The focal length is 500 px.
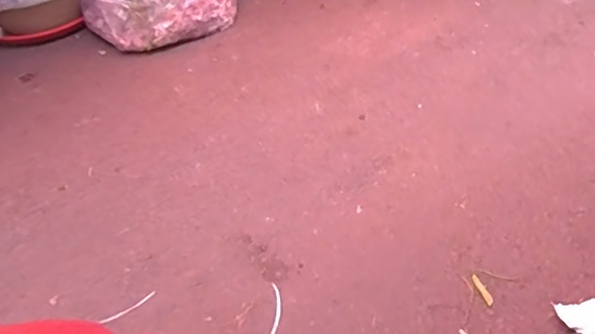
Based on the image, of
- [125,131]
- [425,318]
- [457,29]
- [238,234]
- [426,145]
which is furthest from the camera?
[457,29]

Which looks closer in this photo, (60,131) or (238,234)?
(238,234)

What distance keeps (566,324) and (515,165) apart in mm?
421

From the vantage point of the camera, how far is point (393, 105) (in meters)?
1.481

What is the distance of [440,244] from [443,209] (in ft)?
0.328

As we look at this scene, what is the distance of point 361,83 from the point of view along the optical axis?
1.552 metres

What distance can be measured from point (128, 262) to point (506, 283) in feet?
2.850

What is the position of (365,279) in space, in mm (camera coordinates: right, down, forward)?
(160, 255, 1155)

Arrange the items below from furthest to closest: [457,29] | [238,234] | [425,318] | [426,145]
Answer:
[457,29] > [426,145] > [238,234] > [425,318]

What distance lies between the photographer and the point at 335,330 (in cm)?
108.2

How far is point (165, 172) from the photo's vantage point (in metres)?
1.405

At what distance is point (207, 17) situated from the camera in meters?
1.721

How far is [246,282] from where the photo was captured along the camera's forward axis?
1159 millimetres

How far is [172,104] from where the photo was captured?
1564mm

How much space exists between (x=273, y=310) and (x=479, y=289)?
0.454 meters

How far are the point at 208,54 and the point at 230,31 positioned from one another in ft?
0.419

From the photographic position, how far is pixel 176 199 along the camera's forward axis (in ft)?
4.386

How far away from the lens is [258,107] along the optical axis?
153.1cm

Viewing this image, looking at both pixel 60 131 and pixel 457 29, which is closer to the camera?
pixel 60 131

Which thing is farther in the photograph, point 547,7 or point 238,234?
point 547,7

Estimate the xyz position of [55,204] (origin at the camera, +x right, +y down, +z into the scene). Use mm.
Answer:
(-622, 91, 1360)

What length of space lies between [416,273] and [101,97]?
3.631 ft

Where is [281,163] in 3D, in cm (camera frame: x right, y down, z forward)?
(-3.9, -1.2, 137.7)
